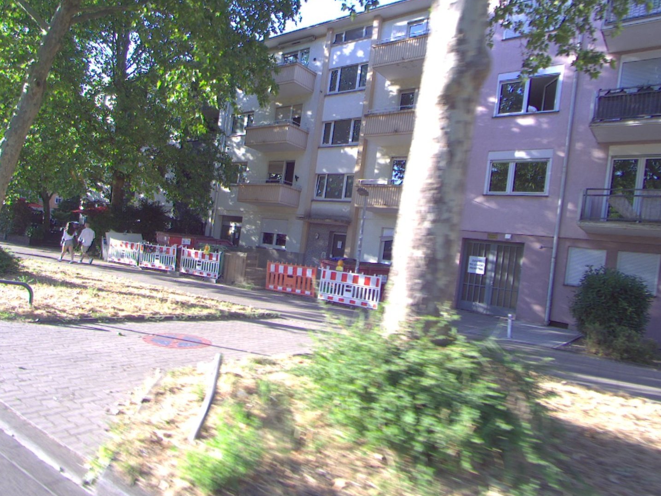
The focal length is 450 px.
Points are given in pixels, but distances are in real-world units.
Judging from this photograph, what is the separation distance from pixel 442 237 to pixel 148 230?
71.7 ft

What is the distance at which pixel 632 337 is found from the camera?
1037 cm

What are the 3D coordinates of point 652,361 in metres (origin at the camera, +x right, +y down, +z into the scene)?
(7.05, 2.41, 10.25)

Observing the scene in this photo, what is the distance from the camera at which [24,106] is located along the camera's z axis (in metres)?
10.4

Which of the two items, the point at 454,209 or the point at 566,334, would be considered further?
the point at 566,334

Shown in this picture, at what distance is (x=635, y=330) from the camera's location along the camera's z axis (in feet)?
38.3

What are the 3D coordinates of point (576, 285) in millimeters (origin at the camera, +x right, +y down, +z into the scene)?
(7863, 1172, 14890)

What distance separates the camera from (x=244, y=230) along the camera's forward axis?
24.5m

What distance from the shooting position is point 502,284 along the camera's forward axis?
16534mm

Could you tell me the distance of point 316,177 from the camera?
2156 cm

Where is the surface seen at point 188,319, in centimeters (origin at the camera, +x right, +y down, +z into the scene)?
(-268, 129, 844)

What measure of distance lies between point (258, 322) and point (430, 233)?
20.6 feet

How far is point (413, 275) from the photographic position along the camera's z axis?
3.70m

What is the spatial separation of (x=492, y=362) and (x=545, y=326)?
7.92 metres

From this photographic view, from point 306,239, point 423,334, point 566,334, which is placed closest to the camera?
point 423,334

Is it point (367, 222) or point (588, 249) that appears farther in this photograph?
point (367, 222)

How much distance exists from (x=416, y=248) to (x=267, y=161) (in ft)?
68.8

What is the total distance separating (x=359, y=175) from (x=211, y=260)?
287 inches

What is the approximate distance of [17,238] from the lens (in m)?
26.5

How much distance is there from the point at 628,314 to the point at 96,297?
12.5 metres

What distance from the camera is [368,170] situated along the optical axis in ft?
65.5

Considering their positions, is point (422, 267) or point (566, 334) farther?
point (566, 334)

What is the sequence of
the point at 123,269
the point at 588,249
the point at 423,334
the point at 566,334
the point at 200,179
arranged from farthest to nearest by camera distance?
1. the point at 200,179
2. the point at 123,269
3. the point at 588,249
4. the point at 566,334
5. the point at 423,334
